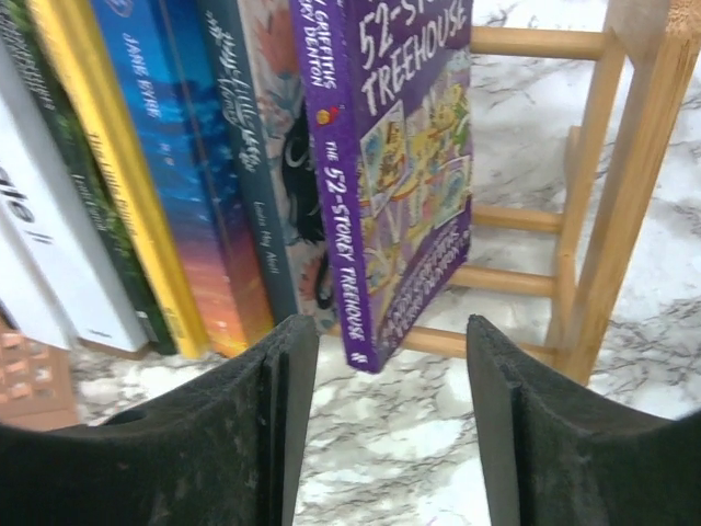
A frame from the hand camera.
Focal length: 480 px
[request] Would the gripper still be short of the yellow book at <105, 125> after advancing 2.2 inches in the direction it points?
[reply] yep
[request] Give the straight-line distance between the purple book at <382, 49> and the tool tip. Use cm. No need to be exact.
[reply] ~11 centimetres
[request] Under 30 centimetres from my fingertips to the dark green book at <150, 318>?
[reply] yep
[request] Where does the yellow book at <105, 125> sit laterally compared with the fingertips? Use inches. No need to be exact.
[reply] left: 5 inches
